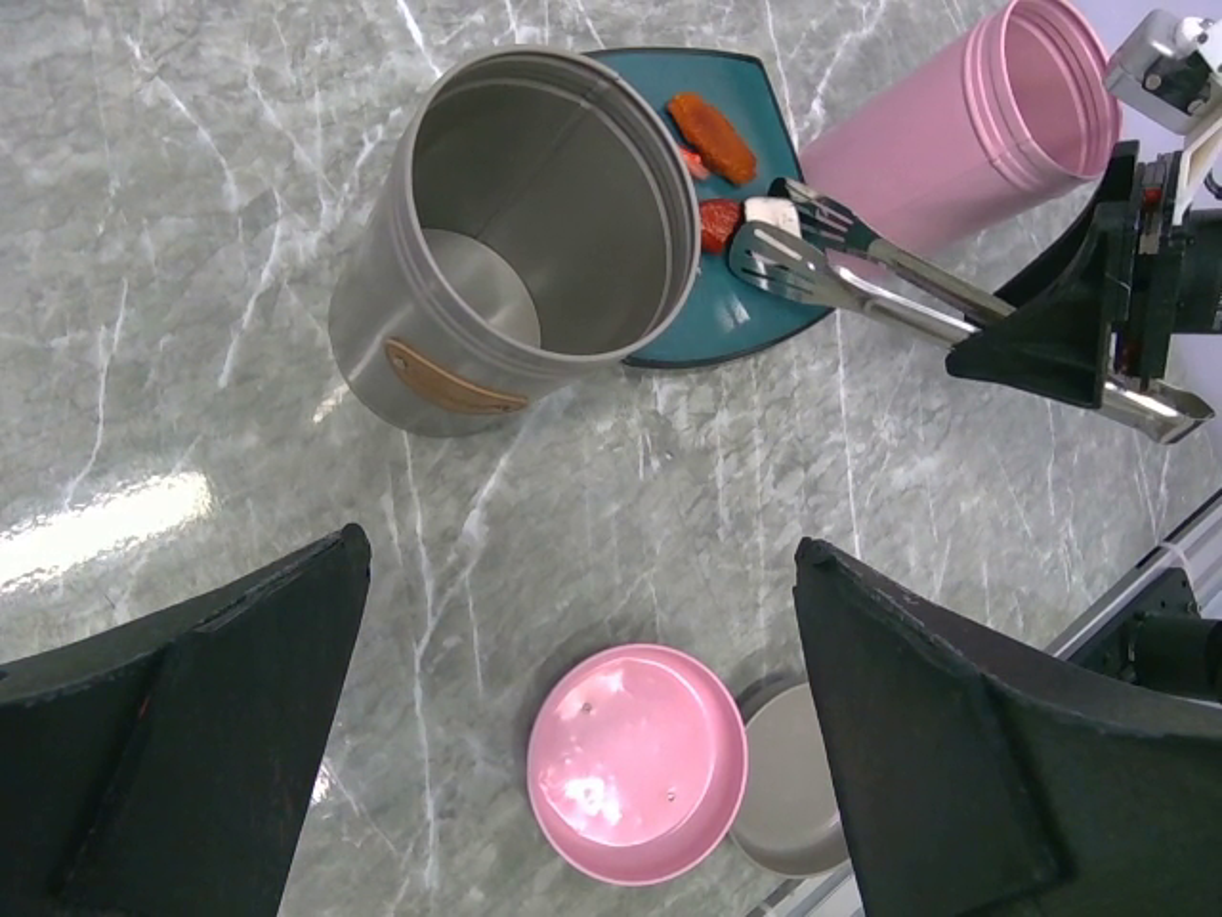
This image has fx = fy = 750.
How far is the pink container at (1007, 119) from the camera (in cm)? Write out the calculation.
Physical size ≈ 9.8 cm
Opposite edges: (922, 67), (1023, 209)
Size in pixels = √((1023 − 922)² + (209 − 67)²) = 174 px
Distance = focal length × physical size / size in pixels = 750 × 9.8 / 174 = 42.2 cm
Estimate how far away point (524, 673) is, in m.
0.374
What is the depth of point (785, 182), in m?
0.460
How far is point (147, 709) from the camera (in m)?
0.080
